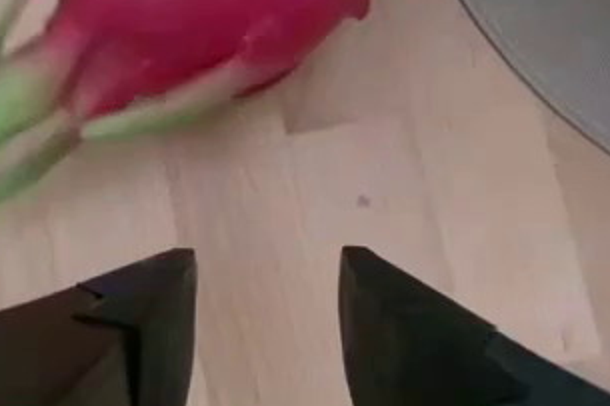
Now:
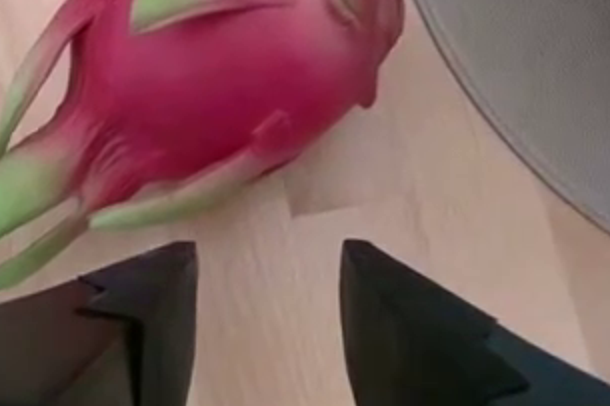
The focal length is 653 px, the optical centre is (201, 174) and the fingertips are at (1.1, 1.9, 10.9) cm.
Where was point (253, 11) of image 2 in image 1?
out of view
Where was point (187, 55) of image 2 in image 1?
out of view
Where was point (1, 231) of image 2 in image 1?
out of view
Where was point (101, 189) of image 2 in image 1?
[91, 100]
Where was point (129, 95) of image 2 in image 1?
[117, 2]
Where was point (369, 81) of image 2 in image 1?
out of view
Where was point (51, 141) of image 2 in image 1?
[41, 51]
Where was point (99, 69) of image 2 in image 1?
out of view
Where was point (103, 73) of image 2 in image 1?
out of view
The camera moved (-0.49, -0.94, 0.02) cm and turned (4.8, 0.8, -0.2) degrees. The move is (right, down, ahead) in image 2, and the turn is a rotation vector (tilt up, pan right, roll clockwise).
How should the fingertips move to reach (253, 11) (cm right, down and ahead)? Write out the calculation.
In image 1: out of view, so can't triangulate
Estimated depth ≈ 16.3 cm
Right of the camera = (x - centre x) * depth / focal length = (253 - 201) * 16.3 / 653 = 1.3 cm
Down from the camera = (y - centre y) * depth / focal length = (11 - 174) * 16.3 / 653 = -4.1 cm
Offset = (right, down, depth) - fingertips = (1.3, -4.1, 16.3) - (1.1, 1.9, 10.9) = (0.2, -6.0, 5.4) cm
Between the fingers? no
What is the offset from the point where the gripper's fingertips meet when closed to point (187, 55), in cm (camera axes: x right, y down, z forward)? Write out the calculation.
In image 1: out of view, so can't triangulate
Estimated depth ≈ 16.6 cm
Right of the camera = (x - centre x) * depth / focal length = (187 - 201) * 16.6 / 653 = -0.4 cm
Down from the camera = (y - centre y) * depth / focal length = (55 - 174) * 16.6 / 653 = -3.0 cm
Offset = (right, down, depth) - fingertips = (-0.4, -3.0, 16.6) - (1.1, 1.9, 10.9) = (-1.5, -4.9, 5.7) cm
Between the fingers? no
